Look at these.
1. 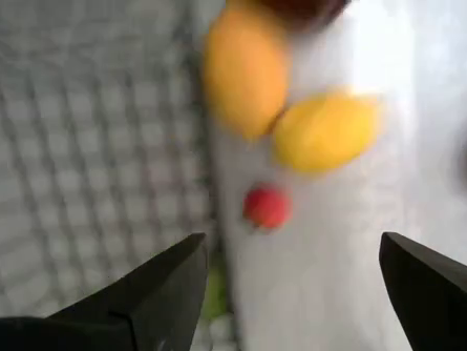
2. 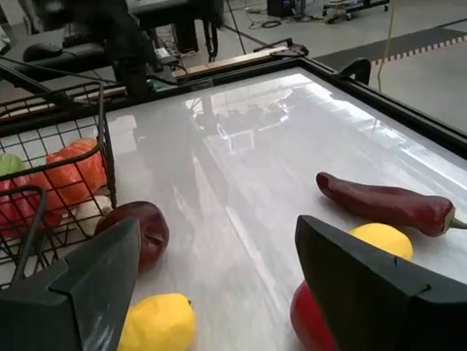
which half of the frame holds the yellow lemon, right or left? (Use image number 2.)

right

